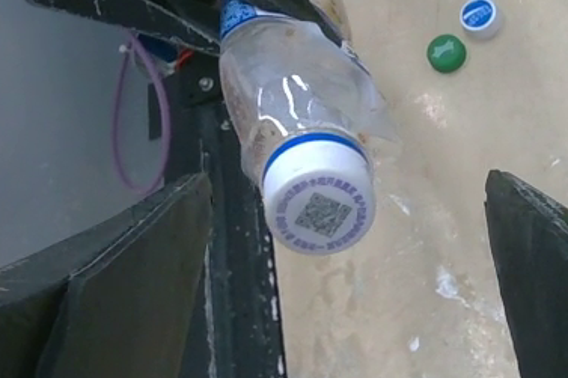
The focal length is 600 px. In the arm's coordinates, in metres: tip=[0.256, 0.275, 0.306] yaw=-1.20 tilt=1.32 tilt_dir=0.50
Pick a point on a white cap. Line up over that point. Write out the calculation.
White cap: pixel (317, 184)
Going straight down, the gripper lands at: (345, 185)
Offset right in the picture ≈ -0.005 m
Offset up in the picture ≈ 0.000 m
Picture right, in the arm's axes = (cos(yaw), sin(yaw)) = (cos(-1.20), sin(-1.20)) = (0.362, -0.932)
Picture up, in the arm's axes = (-sin(yaw), cos(yaw)) = (0.932, 0.362)
Move = offset right · picture right + offset up · picture up = -0.005 · (0.362, -0.932) + 0.000 · (0.932, 0.362) = (-0.002, 0.005) m
New position = tip + move = (0.256, 0.275) + (-0.002, 0.005) = (0.254, 0.280) m
Distance to move = √((-0.002)² + 0.005²) = 0.005 m
Lined up before the move (within 0.02 m)? 0.005 < 0.02, so yes
